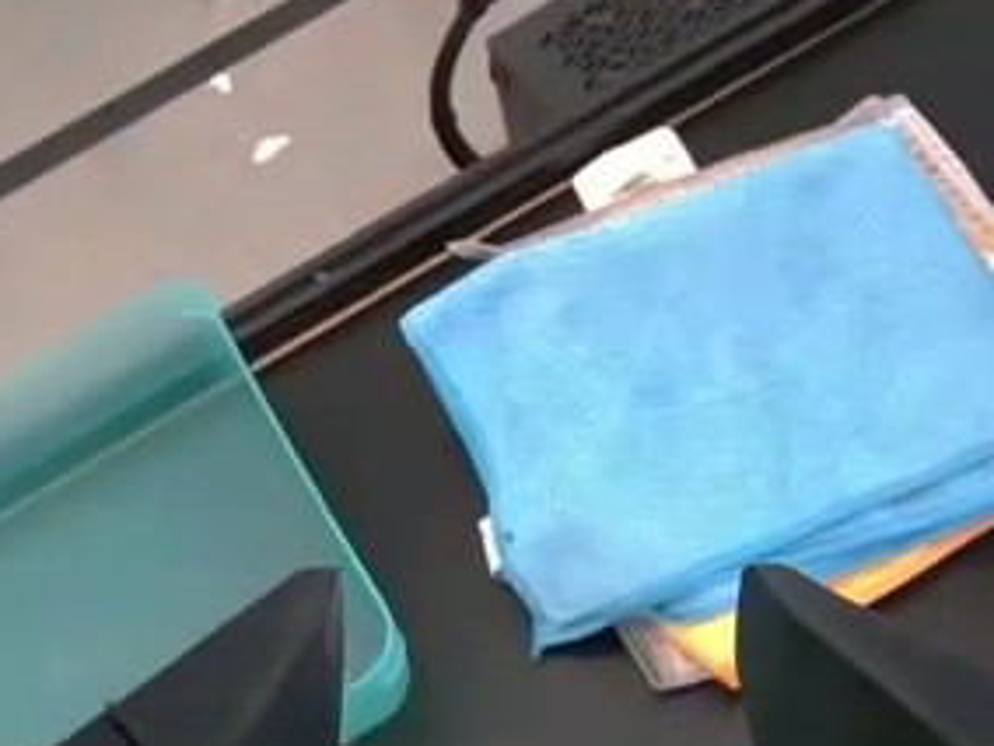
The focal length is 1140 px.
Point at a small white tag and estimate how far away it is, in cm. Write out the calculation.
Location: (638, 166)
Edges: (575, 190), (683, 148)
Size in the image = √((683 − 575)² + (190 − 148)²) = 116 px
True size ≈ 5.0 cm
Distance = focal length × true size / size in the image = 1140 × 5.0 / 116 = 49.1 cm
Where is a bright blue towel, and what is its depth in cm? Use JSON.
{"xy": [750, 383], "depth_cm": 40.6}
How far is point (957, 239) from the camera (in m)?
0.422
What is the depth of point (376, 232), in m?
0.500
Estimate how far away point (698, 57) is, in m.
0.519
